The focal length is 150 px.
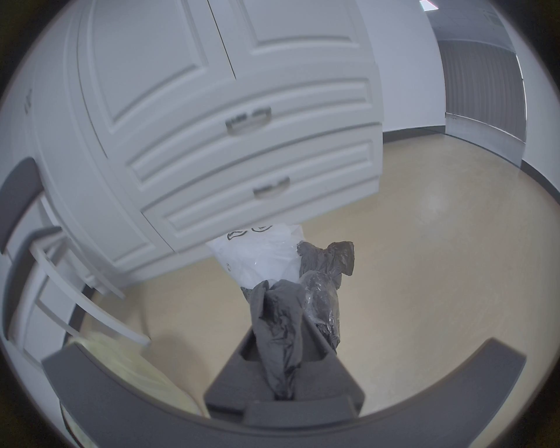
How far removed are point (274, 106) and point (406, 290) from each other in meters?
0.508

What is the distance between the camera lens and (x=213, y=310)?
35.5 cm

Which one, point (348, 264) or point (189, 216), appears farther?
point (189, 216)

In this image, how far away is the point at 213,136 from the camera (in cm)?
30.7

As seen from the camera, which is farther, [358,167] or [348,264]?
[358,167]

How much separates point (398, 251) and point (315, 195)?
28.9cm

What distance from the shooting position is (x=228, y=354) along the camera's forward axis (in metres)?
0.258

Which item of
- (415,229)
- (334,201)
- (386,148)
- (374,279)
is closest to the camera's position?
(374,279)

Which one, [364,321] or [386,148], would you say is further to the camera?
[386,148]

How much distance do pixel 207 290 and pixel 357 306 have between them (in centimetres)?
40.8

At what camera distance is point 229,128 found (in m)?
0.306

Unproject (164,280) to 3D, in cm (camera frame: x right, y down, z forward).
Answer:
(-46.0, 22.6, 49.4)

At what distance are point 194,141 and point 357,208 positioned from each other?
1.751ft

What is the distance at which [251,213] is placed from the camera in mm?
456

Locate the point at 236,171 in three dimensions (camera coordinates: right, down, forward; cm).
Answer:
(-11.2, -13.7, 37.2)

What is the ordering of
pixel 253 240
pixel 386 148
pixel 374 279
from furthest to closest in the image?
pixel 386 148, pixel 374 279, pixel 253 240

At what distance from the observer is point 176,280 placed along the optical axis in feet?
1.570

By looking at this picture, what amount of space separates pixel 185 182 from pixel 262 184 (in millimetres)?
210

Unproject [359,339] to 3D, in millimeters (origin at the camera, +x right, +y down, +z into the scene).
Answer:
(150, 216, 220)

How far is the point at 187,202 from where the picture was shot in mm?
386

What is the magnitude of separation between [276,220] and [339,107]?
38.1 centimetres

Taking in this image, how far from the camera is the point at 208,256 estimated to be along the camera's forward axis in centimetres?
52.4

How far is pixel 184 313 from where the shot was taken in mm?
364
